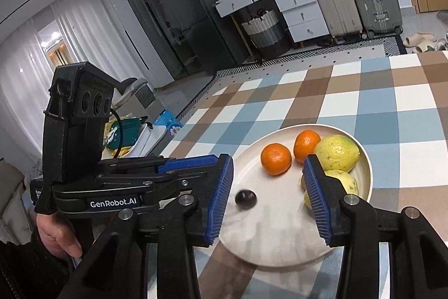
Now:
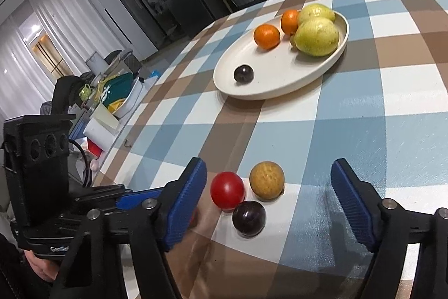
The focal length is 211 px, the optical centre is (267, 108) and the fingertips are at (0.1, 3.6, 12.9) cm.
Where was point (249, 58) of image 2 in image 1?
[254, 181]
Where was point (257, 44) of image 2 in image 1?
[264, 168]
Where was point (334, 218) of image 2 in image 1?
out of view
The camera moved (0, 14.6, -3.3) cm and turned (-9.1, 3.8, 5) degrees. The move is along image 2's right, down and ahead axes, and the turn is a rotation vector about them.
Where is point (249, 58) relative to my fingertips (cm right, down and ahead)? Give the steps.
In image 1: (254, 181)
Lens distortion: small
Corrected for the turn = (254, 181) rotated by (9.1, -3.8, -5) degrees = (245, 147)
Parallax in y = 147 - 58 = 89 px
Pixels from centre = 147 - 108 = 39 px
Depth = (focal length * move down - pixels from centre * move ahead) / parallax = (211 * 14.6 - 39 * (-3.3)) / 89 = (3080.6 - (-128.7)) / 89 = 3209.3 / 89 = 36.1 cm
Right of the camera: about -3.2 cm
Down from the camera: about -8.7 cm
Offset = (right, down, depth) - fingertips = (-3.2, -8.7, 36.1) - (0.1, 3.6, 12.9) = (-3.3, -12.3, 23.2) cm
Between the fingers? no
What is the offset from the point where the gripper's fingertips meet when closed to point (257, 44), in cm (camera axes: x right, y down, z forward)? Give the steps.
In image 1: (264, 168)
Lens distortion: small
Corrected for the turn = (264, 168) rotated by (9.1, -3.8, -5) degrees = (254, 134)
Parallax in y = 134 - 44 = 90 px
Pixels from centre = 134 - 108 = 26 px
Depth = (focal length * move down - pixels from centre * move ahead) / parallax = (211 * 14.6 - 26 * (-3.3)) / 90 = (3080.6 - (-85.8)) / 90 = 3166.4 / 90 = 35.2 cm
Right of the camera: about -1.8 cm
Down from the camera: about -11.1 cm
Offset = (right, down, depth) - fingertips = (-1.8, -11.1, 35.2) - (0.1, 3.6, 12.9) = (-1.9, -14.7, 22.3) cm
Between the fingers? no
